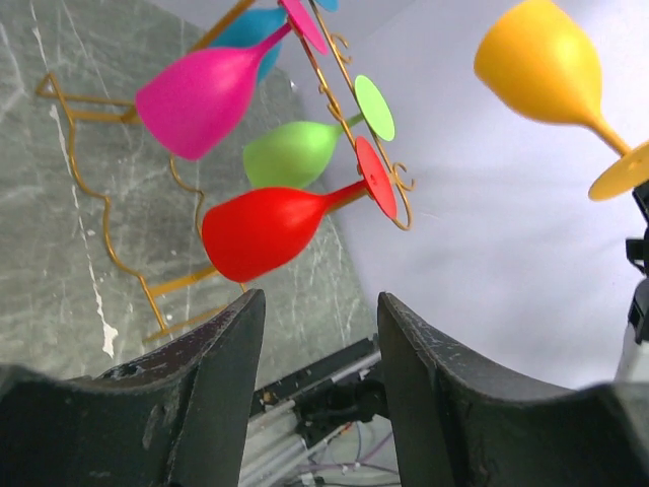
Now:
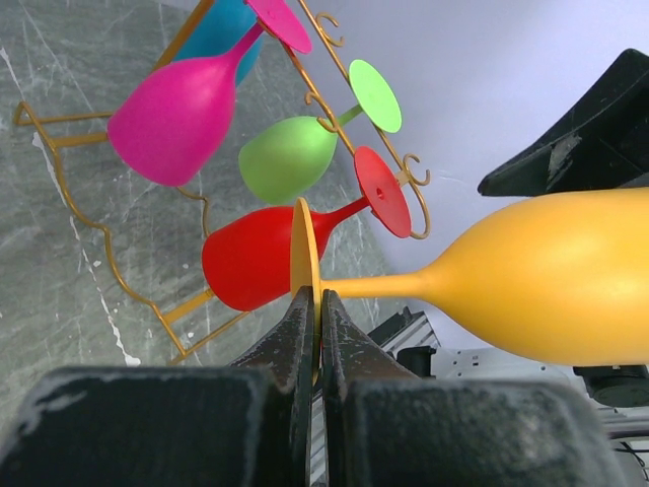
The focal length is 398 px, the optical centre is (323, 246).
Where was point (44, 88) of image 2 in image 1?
[68, 69]
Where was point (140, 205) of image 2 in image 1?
[139, 189]
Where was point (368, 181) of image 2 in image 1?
[366, 166]
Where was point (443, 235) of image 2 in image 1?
[417, 267]
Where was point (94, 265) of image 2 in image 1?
[88, 234]
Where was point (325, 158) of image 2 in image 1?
[322, 160]
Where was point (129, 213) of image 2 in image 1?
[128, 194]
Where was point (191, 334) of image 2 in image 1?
[169, 316]
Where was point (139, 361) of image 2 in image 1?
[116, 332]
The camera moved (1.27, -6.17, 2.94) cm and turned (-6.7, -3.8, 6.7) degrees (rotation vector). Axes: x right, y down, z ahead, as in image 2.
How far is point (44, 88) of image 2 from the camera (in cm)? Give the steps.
Same point in image 1: (68, 69)
Lens distortion: small
Without the rotation = (68, 69) rotated by (6.7, 3.8, -6.7) degrees = (69, 50)
Shift in y = 50 − 88 = -38 px
Pixels from centre = 50 − 246 = -196 px
Depth = (focal length × move down − pixels from centre × move ahead) ÷ shift = (398 × (-6.17) − (-196) × 2.94) ÷ (-38) = (-2455.66 − (-576.24)) ÷ (-38) = -1879.42 ÷ (-38) = 49.5 cm
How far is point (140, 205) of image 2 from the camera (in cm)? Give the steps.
Same point in image 1: (139, 189)
Lens distortion: small
Without the rotation = (139, 189) rotated by (6.7, 3.8, -6.7) degrees = (159, 163)
Shift in y = 163 − 205 = -42 px
Pixels from centre = 163 − 246 = -83 px
Depth = (focal length × move down − pixels from centre × move ahead) ÷ shift = (398 × (-6.17) − (-83) × 2.94) ÷ (-42) = (-2455.66 − (-244.02)) ÷ (-42) = -2211.64 ÷ (-42) = 52.7 cm
